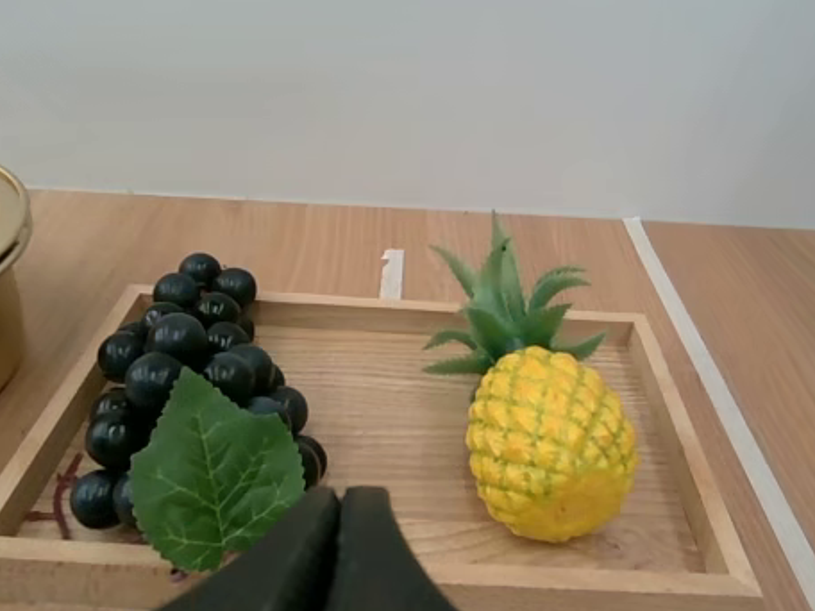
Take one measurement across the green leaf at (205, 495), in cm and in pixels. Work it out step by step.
Real span ≈ 5.1 cm
Edge pixels: (169, 561), (252, 413)
Apparent span = √((252 − 169)² + (561 − 413)²) = 170 px
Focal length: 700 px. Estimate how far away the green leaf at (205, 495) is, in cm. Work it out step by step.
Depth = focal length × real span / apparent span = 700 × 5.1 / 170 = 21.0 cm
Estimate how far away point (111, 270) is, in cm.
40.1
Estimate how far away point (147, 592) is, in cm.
22.6
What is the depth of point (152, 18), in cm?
41.3
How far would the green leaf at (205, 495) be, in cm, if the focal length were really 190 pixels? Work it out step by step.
Depth = focal length × real span / apparent span = 190 × 5.1 / 170 = 5.7 cm
